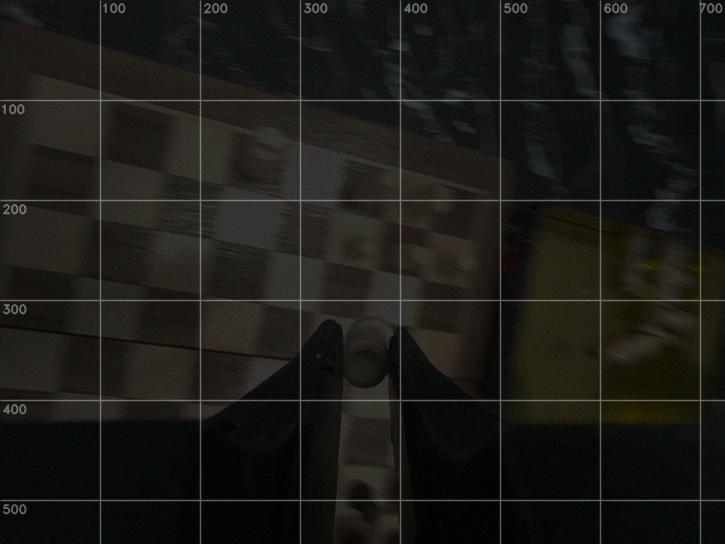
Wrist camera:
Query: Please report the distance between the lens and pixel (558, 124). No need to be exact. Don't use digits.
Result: thirty-six centimetres
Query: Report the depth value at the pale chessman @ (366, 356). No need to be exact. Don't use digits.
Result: fourteen centimetres
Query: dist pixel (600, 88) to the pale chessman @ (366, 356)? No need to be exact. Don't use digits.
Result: thirty-three centimetres
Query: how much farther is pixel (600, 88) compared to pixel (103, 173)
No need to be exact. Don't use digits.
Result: twelve centimetres
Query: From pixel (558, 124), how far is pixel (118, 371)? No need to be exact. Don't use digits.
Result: thirty-three centimetres
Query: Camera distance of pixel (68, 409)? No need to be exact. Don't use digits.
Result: twenty-five centimetres
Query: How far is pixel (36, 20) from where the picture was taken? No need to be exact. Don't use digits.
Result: twenty-six centimetres
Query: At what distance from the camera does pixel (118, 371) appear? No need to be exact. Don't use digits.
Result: twenty-five centimetres
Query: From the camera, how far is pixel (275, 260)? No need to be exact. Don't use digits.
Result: twenty-eight centimetres
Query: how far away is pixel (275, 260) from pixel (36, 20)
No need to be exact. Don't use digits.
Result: seventeen centimetres
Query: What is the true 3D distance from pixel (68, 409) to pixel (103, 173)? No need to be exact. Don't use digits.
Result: twelve centimetres
